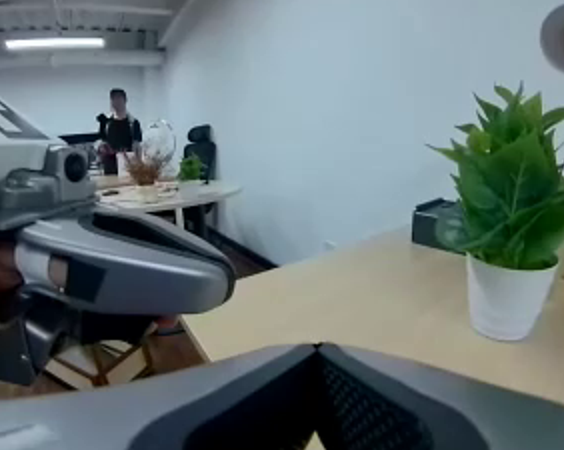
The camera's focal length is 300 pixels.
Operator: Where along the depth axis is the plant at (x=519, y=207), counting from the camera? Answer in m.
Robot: 0.233 m.
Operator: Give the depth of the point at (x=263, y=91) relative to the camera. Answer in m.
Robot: It's about 1.886 m away.
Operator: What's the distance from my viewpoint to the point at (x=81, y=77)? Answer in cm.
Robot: 359.9 cm.
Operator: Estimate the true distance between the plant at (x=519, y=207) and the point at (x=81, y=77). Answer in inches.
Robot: ~195.6 in
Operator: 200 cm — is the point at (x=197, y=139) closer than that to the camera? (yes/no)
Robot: No
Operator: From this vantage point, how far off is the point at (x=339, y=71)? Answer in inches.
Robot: 51.6 in, roughly.
